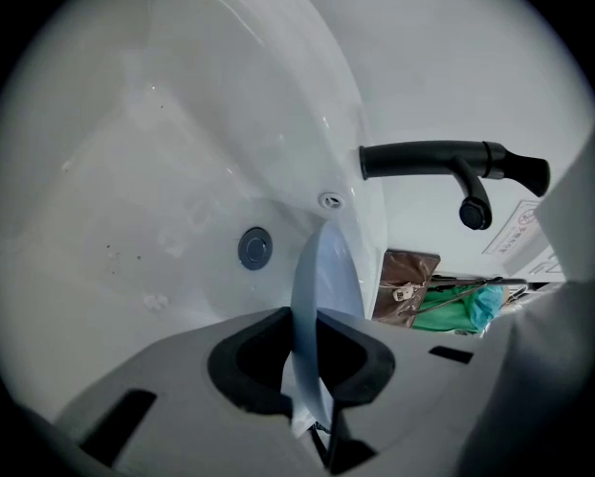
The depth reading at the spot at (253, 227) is 188 mm.
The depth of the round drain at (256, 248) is 197 mm.
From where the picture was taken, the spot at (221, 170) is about 138 mm away.
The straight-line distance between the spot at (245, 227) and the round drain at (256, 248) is 36 mm.
